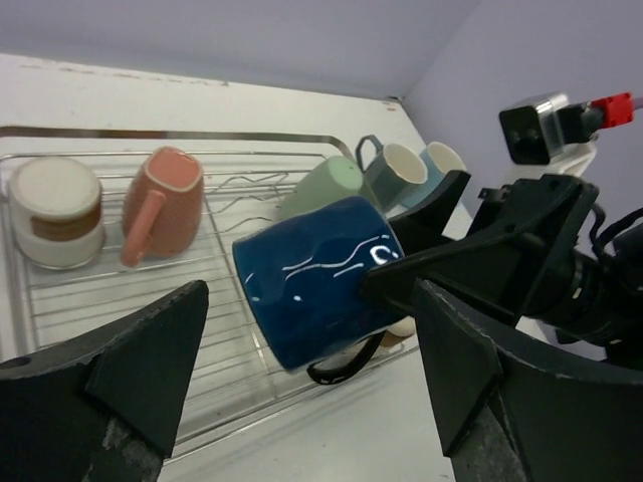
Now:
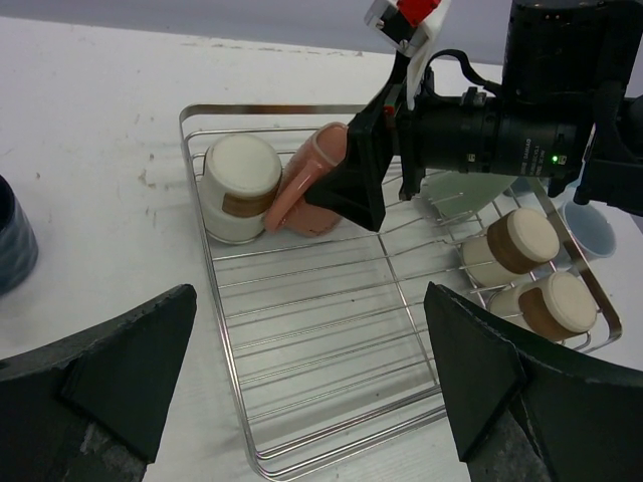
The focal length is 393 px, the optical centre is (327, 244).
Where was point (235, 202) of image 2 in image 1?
[46, 225]
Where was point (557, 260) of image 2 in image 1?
hidden
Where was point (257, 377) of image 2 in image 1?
hidden
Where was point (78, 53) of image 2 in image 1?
out of view
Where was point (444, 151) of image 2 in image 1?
moved
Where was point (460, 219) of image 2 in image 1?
hidden
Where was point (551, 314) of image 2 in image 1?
hidden
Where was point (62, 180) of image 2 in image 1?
out of view
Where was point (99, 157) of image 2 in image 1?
out of view
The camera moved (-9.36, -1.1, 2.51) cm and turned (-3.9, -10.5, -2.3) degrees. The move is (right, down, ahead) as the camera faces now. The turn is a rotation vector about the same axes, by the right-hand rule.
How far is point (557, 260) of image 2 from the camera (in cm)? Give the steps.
Match in image 1: hidden, so can't triangulate
Depth by eye ≈ 47.4 cm
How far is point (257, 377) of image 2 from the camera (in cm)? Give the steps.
Match in image 1: hidden, so can't triangulate
Depth by eye ≈ 36.7 cm
